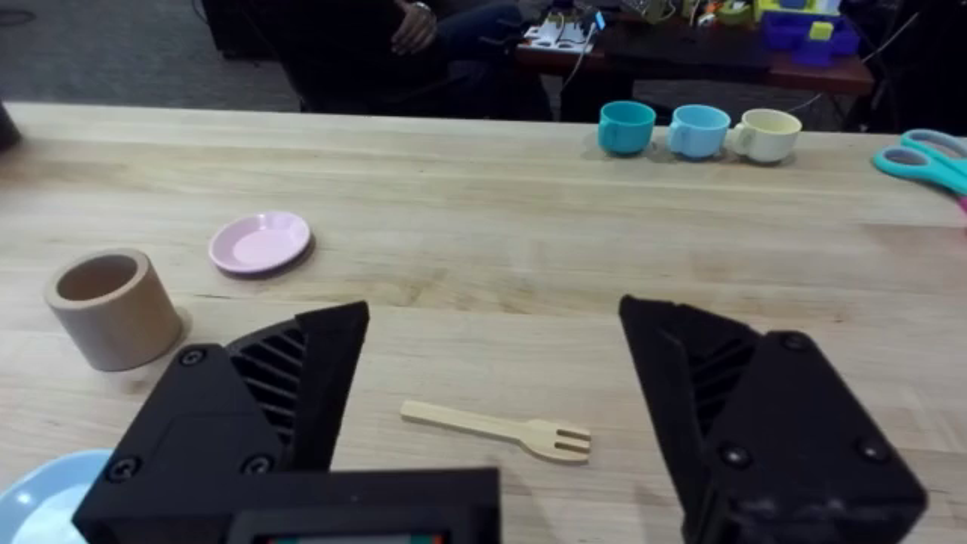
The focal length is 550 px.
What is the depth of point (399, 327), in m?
0.392
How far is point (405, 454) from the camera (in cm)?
31.7
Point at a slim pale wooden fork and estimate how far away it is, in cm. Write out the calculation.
Position in the image: (496, 428)
Endpoints: (401, 418), (590, 447)
Apparent size = √((590 - 401)² + (447 - 418)²) = 191 px
Real size ≈ 11.2 cm
Depth = focal length × real size / apparent size = 550 × 11.2 / 191 = 32.3 cm
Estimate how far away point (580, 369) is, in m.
0.364
